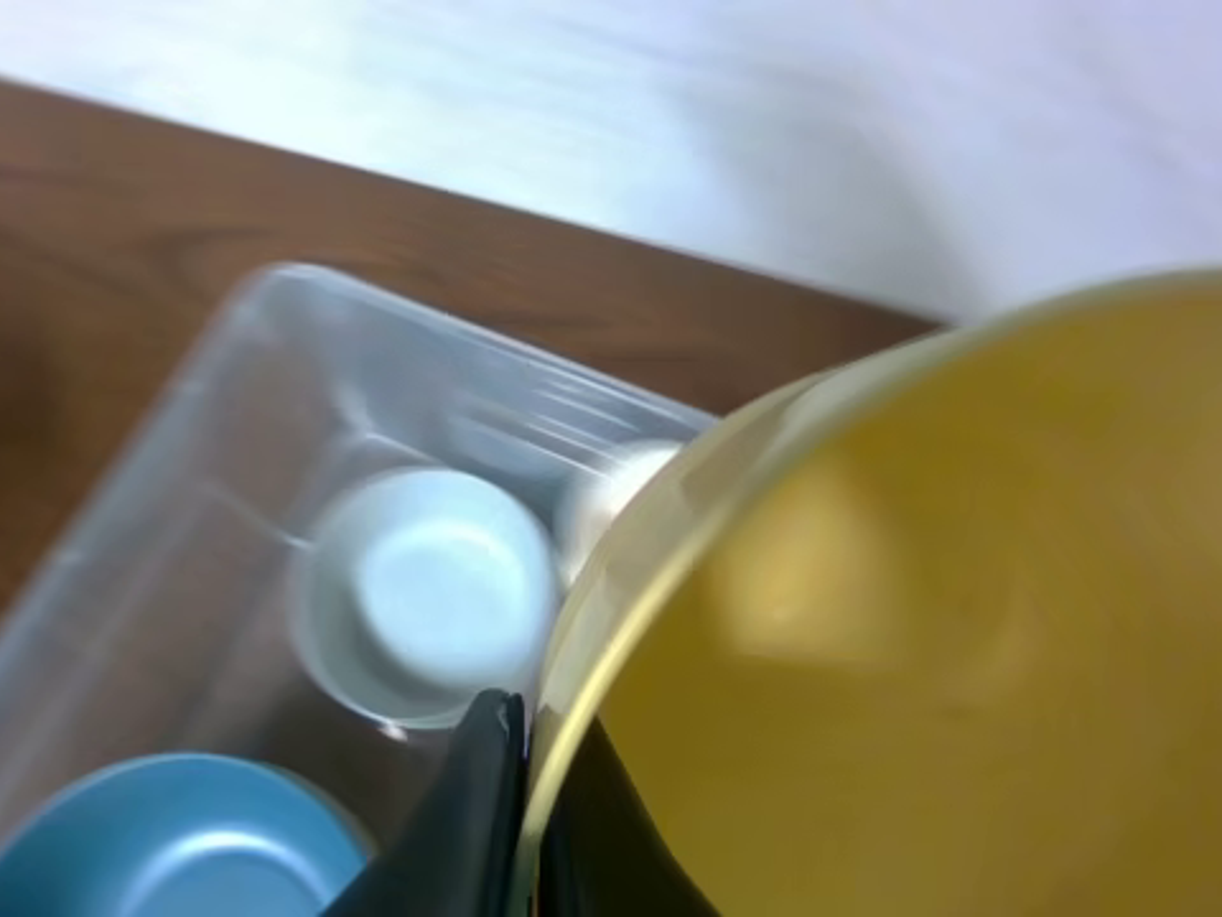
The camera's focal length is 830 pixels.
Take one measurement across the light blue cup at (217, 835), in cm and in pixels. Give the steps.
Real size: about 12.7 cm
Opposite edges: (16, 835), (355, 835)
Size in pixels = 355 - 16 = 339 px
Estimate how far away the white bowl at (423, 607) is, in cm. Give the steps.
Real size: about 12.5 cm
Opposite edges: (389, 719), (466, 474)
Size in pixels = sqrt((466 - 389)^2 + (719 - 474)^2) = 257 px
Depth = focal length * real size / size in pixels = 830 * 12.5 / 257 = 40.4 cm
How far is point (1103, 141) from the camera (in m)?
0.363
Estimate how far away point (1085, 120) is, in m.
0.358
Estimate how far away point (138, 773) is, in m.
0.314
